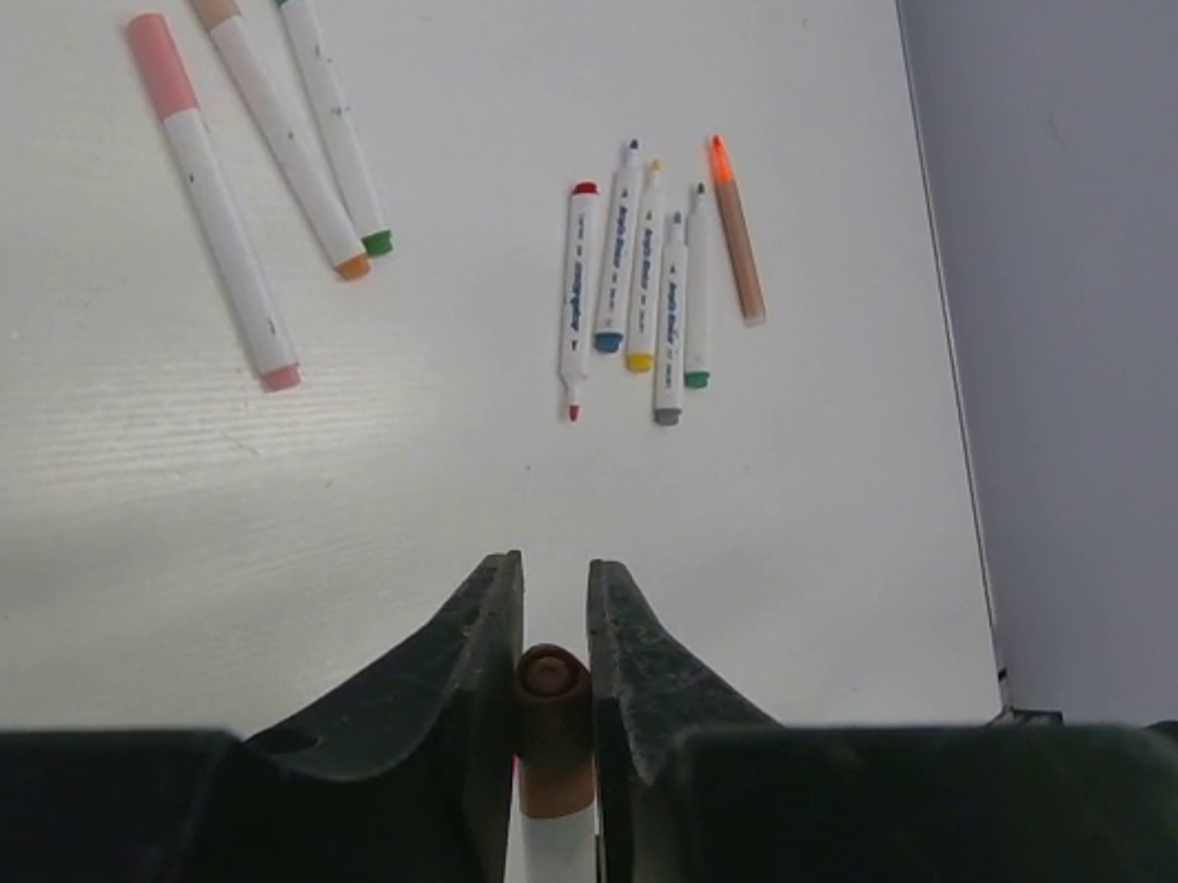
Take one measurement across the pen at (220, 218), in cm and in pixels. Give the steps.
Real size ≈ 12.2 cm
Edges: (141, 15), (286, 387)
Size in the image = √((286 − 141)² + (387 − 15)²) = 399 px
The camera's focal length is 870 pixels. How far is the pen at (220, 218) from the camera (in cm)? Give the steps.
Distance = focal length × real size ÷ size in the image = 870 × 12.2 ÷ 399 = 26.6 cm
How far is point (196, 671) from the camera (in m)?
0.27
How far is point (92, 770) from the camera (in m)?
0.03
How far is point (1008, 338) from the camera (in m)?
0.70
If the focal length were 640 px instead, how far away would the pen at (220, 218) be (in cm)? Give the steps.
Distance = focal length × real size ÷ size in the image = 640 × 12.2 ÷ 399 = 19.6 cm
